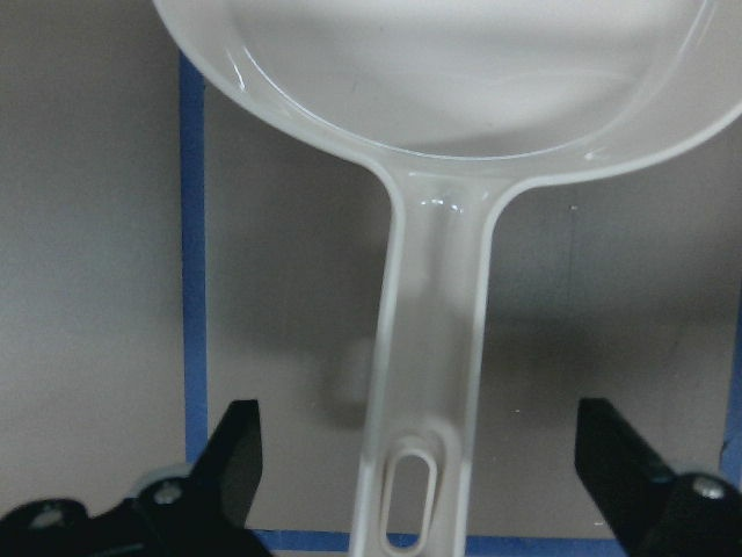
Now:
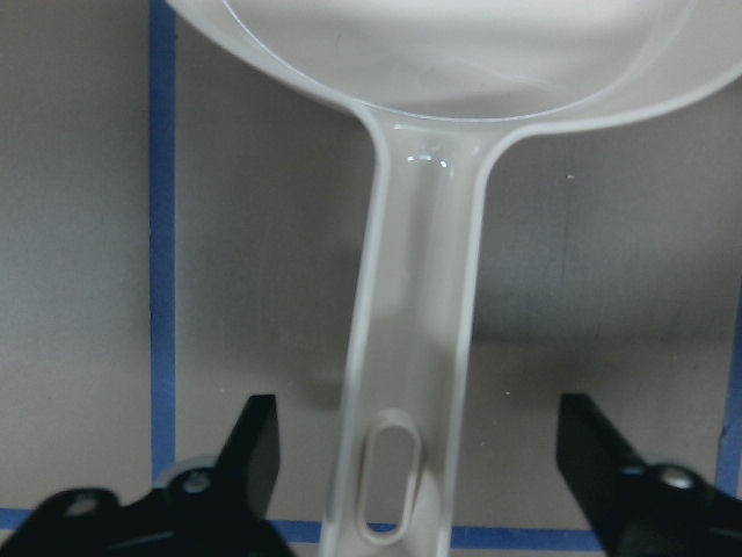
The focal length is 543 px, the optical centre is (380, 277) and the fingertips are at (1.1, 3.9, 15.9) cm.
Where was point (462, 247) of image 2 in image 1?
[471, 283]
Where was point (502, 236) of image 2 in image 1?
[510, 264]
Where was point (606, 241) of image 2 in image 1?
[609, 268]
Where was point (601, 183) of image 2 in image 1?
[603, 213]
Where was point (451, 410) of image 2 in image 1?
[464, 424]
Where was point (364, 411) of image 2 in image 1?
[385, 431]
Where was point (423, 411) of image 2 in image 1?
[438, 430]
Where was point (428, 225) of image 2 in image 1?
[440, 263]
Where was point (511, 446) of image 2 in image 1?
[522, 460]
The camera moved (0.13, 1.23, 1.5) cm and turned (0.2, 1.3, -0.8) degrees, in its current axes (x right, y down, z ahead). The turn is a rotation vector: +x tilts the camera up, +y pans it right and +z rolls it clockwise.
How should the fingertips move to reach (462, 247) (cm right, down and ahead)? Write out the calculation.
In image 1: (471, 283)
Lens distortion: small
Corrected for the turn = (471, 283) rotated by (-0.2, -1.3, 0.8) degrees = (458, 286)
Disparity in y = 286 − 247 = 39 px
Pixels from centre = 286 − 277 = 9 px
Depth = (focal length × move down − pixels from centre × move ahead) / disparity = (543 × 1.23 − 9 × 1.5) / 39 = (667.89 − 13.5) / 39 = 654.39 / 39 = 16.8 cm
Right of the camera = (x − centre x) × depth / focal length = (462 − 380) × 16.8 / 543 = 2.5 cm
Down from the camera = (y − centre y) × depth / focal length = (247 − 277) × 16.8 / 543 = -0.9 cm
From the fingertips = (right, down, depth) − fingertips = (2.5, -0.9, 16.8) − (1.1, 3.9, 15.9) = (1.4, -4.8, 0.9) cm
Would closing now pinch that exact spot? no
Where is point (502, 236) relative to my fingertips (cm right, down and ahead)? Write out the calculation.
In image 1: (510, 264)
Lens distortion: small
Corrected for the turn = (510, 264) rotated by (-0.2, -1.3, 0.8) degrees = (497, 268)
Disparity in y = 268 − 236 = 32 px
Pixels from centre = 268 − 277 = -9 px
Depth = (focal length × move down − pixels from centre × move ahead) / disparity = (543 × 1.23 − (-9) × 1.5) / 32 = (667.89 − (-13.5)) / 32 = 681.39 / 32 = 21.3 cm
Right of the camera = (x − centre x) × depth / focal length = (502 − 380) × 21.3 / 543 = 4.8 cm
Down from the camera = (y − centre y) × depth / focal length = (236 − 277) × 21.3 / 543 = -1.6 cm
From the fingertips = (right, down, depth) − fingertips = (4.8, -1.6, 21.3) − (1.1, 3.9, 15.9) = (3.7, -5.5, 5.4) cm
Would closing now pinch that exact spot? no
